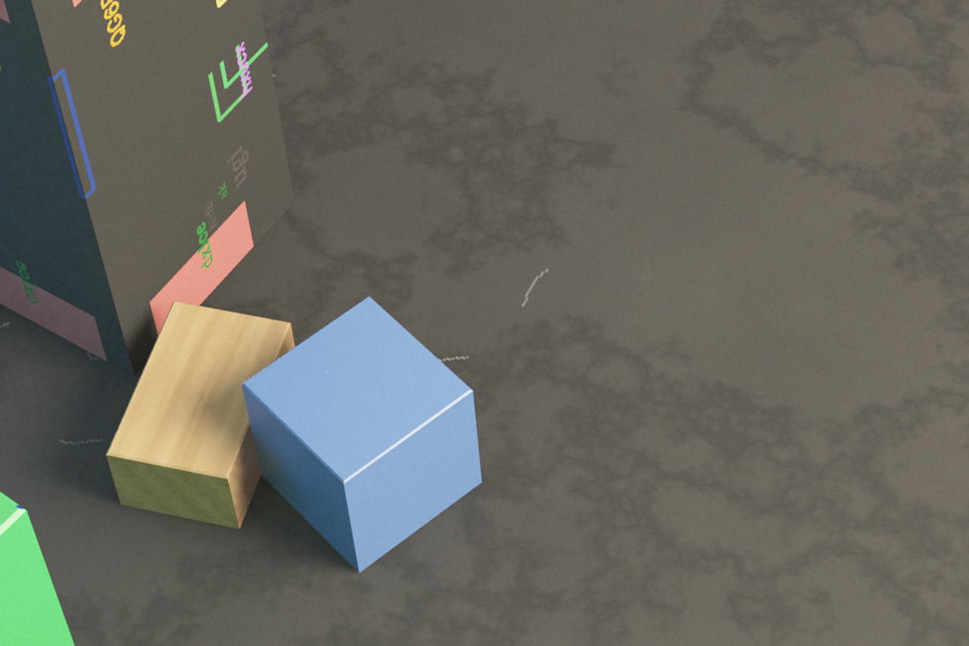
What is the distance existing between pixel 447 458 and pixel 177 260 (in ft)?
0.33

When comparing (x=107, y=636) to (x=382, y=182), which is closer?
(x=107, y=636)

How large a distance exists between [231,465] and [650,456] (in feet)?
0.36

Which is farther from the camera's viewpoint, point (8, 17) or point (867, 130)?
point (867, 130)

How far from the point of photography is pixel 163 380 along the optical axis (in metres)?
0.66

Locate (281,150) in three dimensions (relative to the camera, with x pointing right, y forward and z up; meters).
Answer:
(-0.057, 0.709, 0.049)

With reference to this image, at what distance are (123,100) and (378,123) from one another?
0.432 feet

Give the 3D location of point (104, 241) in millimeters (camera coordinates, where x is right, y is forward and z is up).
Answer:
(-98, 650, 21)

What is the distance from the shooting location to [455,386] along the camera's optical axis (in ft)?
2.08

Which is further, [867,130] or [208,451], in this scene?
[867,130]

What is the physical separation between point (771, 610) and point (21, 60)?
0.23 m

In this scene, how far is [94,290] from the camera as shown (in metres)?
0.67

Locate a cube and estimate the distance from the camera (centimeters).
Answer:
(364,433), 62.6 centimeters

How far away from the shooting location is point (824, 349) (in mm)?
686

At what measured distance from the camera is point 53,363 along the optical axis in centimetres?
69.8

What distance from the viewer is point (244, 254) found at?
71.6 centimetres

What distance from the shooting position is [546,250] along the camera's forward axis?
0.71 meters

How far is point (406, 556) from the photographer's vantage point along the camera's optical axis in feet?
2.14
